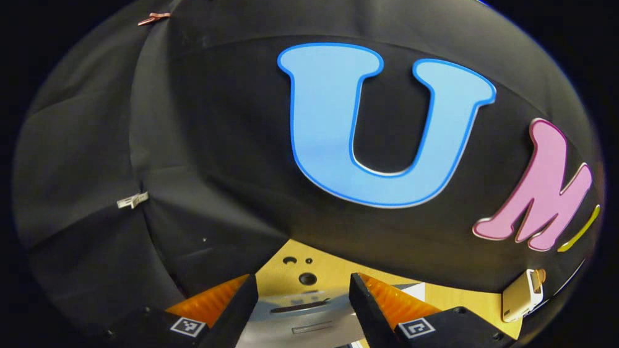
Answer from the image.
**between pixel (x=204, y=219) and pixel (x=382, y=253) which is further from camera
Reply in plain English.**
For pixel (x=204, y=219) versus pixel (x=382, y=253), the deeper object is pixel (x=204, y=219).

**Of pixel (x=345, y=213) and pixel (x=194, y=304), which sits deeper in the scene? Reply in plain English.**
Checking pixel (x=345, y=213) against pixel (x=194, y=304), the farther from the camera turns out to be pixel (x=345, y=213).

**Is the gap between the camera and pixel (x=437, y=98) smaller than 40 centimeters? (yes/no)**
yes

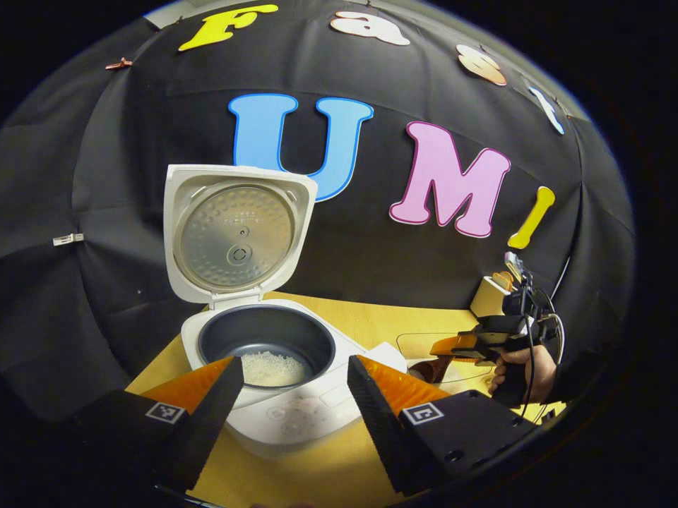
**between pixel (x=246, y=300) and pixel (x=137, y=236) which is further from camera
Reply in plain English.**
For pixel (x=246, y=300) versus pixel (x=137, y=236), the deeper object is pixel (x=137, y=236).

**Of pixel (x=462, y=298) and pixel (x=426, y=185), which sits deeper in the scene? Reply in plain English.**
Checking pixel (x=462, y=298) against pixel (x=426, y=185), the farther from the camera turns out to be pixel (x=462, y=298).

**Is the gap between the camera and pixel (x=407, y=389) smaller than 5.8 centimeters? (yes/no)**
no

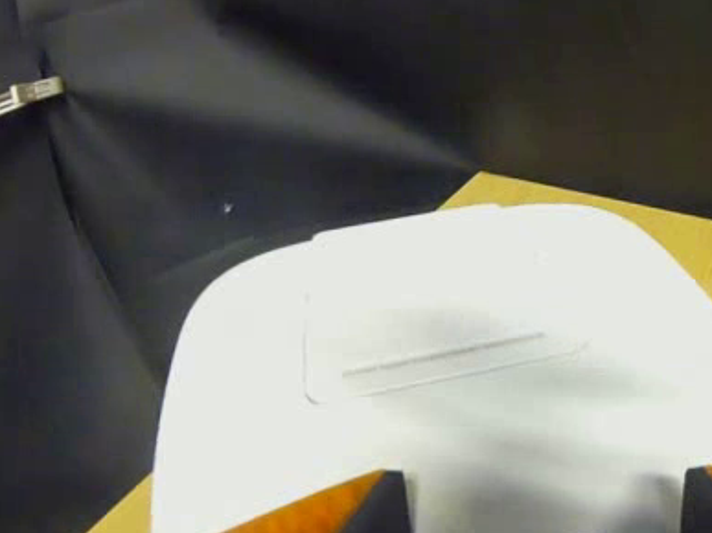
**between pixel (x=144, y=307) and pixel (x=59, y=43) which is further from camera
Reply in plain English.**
For pixel (x=144, y=307) versus pixel (x=59, y=43), the deeper object is pixel (x=144, y=307).

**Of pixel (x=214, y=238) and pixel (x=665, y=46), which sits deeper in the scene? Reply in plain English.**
Checking pixel (x=214, y=238) against pixel (x=665, y=46), the farther from the camera turns out to be pixel (x=214, y=238).

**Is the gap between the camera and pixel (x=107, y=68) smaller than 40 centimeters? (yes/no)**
no

